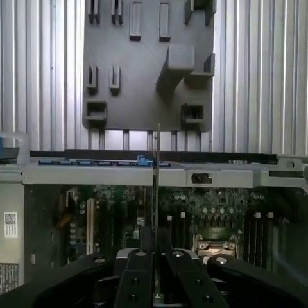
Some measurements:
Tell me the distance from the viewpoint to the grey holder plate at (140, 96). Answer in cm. Approximately 40.5 cm.
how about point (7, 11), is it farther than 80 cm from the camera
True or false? False
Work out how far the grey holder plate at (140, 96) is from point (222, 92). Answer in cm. Estimated: 13.5 cm.
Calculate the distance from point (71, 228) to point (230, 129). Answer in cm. Just about 29.9 cm.
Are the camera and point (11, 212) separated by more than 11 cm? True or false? True
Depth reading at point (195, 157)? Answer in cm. It's roughly 40.5 cm from the lens.
